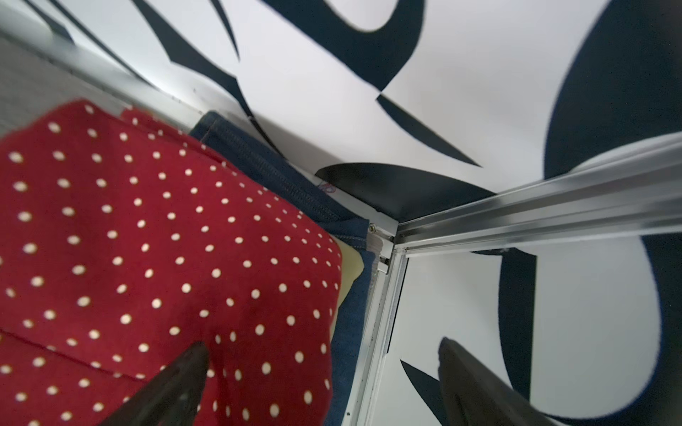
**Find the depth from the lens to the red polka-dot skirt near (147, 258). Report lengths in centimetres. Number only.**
11.9

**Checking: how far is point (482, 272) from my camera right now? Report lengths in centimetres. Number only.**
23.7

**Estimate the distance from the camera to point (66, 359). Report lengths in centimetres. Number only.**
10.3

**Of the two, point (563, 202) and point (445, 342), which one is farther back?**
point (563, 202)

